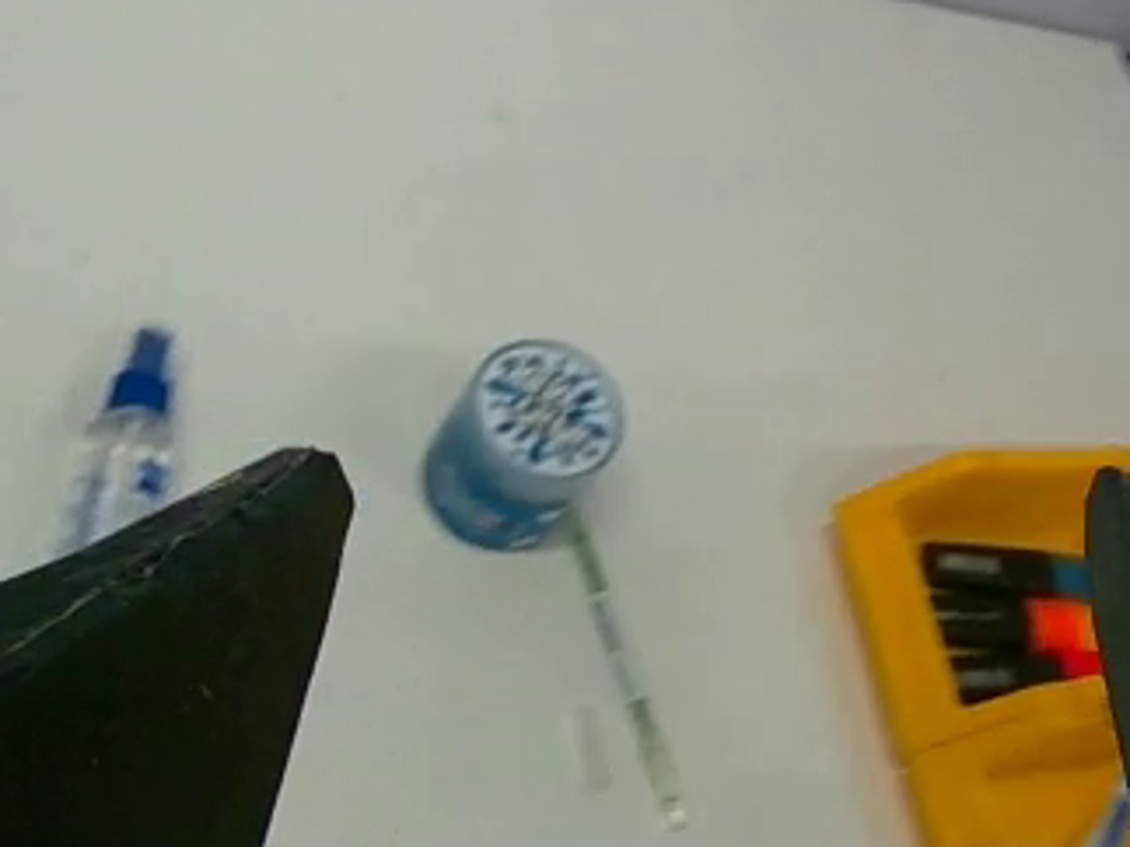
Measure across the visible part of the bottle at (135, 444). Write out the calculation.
True size ≈ 3.0 cm
Edge pixels: (86, 435), (172, 452)
Size in the image = √((172 - 86)² + (452 - 435)²) = 88 px
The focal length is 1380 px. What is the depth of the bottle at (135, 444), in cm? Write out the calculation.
Distance = focal length × true size / size in the image = 1380 × 3.0 / 88 = 47.0 cm
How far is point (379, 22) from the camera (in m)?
0.699
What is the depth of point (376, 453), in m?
0.576
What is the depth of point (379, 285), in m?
0.620
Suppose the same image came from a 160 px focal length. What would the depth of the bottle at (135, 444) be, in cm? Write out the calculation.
Distance = focal length × true size / size in the image = 160 × 3.0 / 88 = 5.5 cm
